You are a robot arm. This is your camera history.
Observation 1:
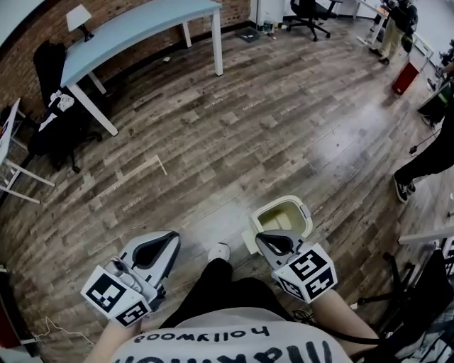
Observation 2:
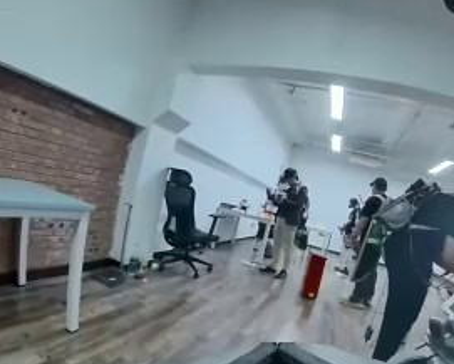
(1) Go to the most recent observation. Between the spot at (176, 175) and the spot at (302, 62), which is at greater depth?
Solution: The spot at (176, 175)
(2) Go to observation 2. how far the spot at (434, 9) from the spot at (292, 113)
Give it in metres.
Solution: 3.66 m
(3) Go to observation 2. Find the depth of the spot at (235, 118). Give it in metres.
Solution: 4.10 m
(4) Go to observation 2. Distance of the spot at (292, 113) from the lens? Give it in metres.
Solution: 5.22 m
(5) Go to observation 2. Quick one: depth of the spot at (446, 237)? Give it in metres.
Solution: 1.02 m
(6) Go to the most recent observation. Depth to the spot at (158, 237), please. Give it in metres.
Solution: 3.06 m
